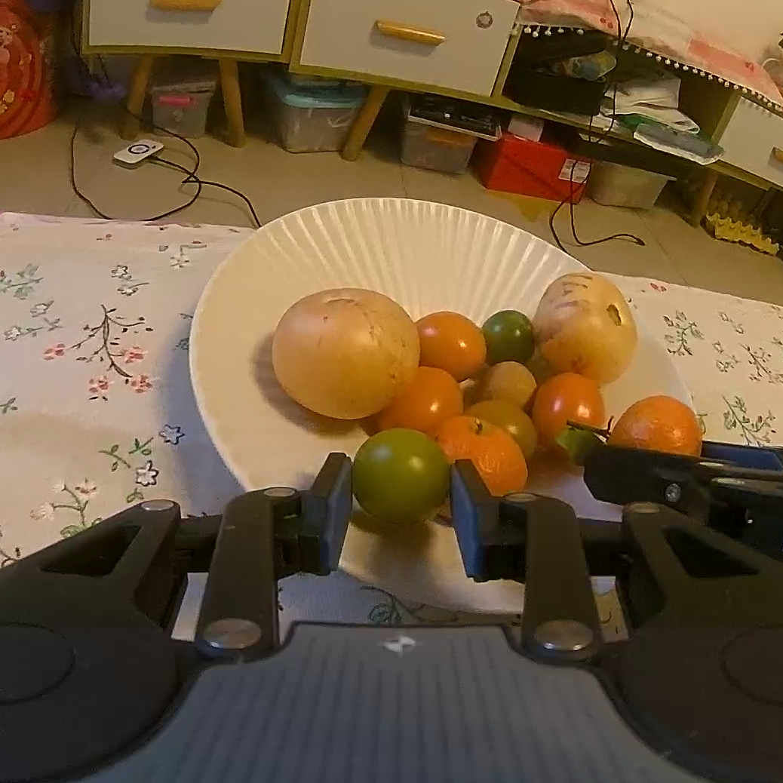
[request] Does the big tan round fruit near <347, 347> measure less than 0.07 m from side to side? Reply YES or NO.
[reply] YES.
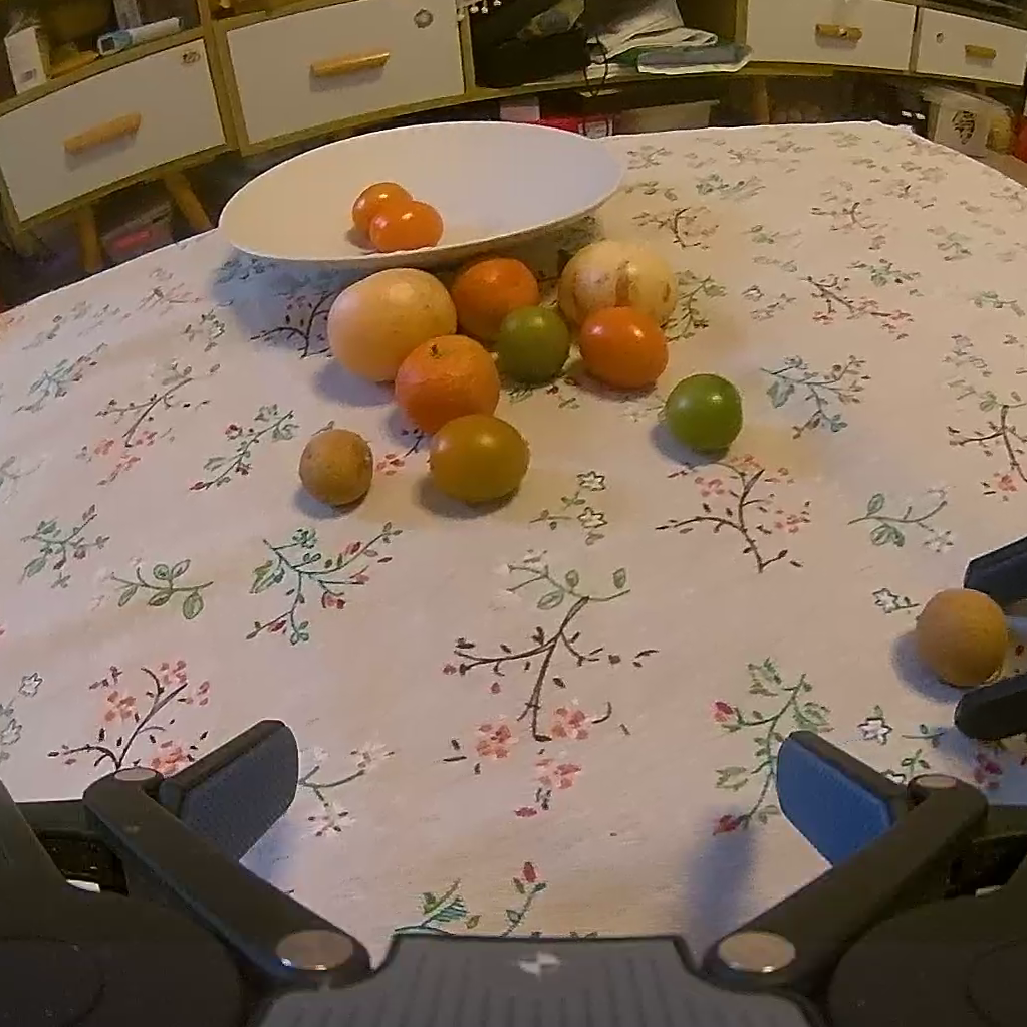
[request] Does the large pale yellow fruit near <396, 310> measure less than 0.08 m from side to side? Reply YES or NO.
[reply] YES.
